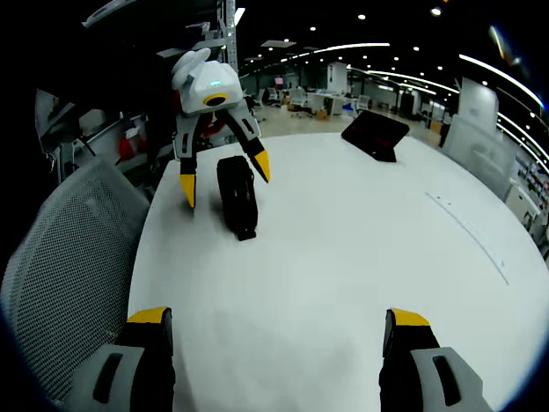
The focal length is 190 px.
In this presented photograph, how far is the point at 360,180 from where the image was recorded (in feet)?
1.086

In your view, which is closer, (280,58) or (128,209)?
(128,209)

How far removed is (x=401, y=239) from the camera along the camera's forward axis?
21.3cm

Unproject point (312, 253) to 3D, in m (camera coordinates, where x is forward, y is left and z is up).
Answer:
(0.209, -0.045, -0.056)

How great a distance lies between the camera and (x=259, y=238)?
0.232m

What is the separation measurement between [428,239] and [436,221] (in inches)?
2.45

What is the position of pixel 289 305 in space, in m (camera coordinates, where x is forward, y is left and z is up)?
(0.161, -0.015, -0.096)

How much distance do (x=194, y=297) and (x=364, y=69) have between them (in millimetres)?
6493

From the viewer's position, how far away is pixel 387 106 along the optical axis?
428.2 cm

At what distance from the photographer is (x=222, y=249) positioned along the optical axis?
0.722ft

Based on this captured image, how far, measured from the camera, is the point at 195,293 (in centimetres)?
17.2

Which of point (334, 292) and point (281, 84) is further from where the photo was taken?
point (281, 84)

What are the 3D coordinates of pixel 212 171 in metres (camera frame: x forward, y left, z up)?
(0.416, 0.145, 0.083)

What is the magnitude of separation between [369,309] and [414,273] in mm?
83

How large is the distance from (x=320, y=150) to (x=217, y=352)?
455mm

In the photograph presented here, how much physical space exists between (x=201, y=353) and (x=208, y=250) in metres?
0.126

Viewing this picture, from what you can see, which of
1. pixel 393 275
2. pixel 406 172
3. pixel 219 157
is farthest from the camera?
pixel 219 157

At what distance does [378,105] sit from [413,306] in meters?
6.159

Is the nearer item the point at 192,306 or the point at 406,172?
the point at 192,306

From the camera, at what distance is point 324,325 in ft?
0.465

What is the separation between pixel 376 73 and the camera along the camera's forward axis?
397.9 cm

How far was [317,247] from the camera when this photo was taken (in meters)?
0.215

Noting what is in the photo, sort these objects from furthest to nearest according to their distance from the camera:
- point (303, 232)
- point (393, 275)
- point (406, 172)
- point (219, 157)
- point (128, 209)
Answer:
point (219, 157) > point (406, 172) > point (128, 209) > point (303, 232) > point (393, 275)
